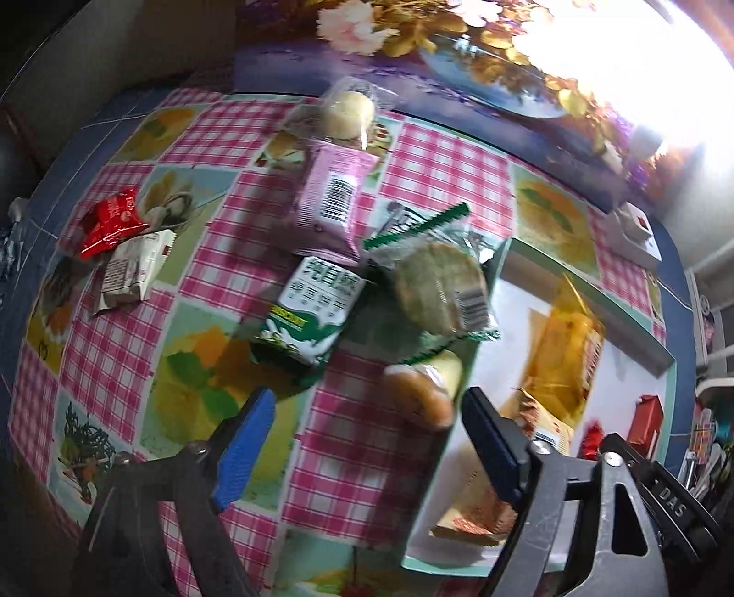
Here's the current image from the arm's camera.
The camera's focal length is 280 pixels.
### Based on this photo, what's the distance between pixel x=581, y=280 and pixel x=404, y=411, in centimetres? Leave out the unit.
17.6

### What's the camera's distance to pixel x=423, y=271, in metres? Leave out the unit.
0.146

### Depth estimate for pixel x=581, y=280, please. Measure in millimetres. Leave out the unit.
180

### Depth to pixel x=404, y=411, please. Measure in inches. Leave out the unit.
6.4

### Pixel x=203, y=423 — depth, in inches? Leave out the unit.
6.0

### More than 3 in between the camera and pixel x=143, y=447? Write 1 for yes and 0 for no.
1

